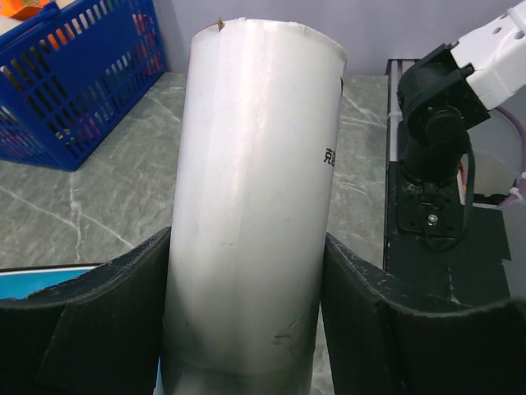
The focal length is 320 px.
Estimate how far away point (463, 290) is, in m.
0.32
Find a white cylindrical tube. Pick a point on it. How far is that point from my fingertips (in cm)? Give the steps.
Where the fingertips would meet: pixel (249, 237), depth ~ 14.9 cm
White cylindrical tube: pixel (261, 115), depth ~ 10.0 cm
Ahead = object depth - fingertip depth = 10.0 - 14.9 = -4.9 cm
Right of the fingertips ~ 0.6 cm
Down from the fingertips ~ -4.4 cm
Total distance = sqrt(ahead**2 + right**2 + down**2) = sqrt((-4.9)**2 + 0.6**2 + (-4.4)**2) = 6.6 cm
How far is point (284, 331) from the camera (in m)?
0.10
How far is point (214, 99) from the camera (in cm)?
10.3
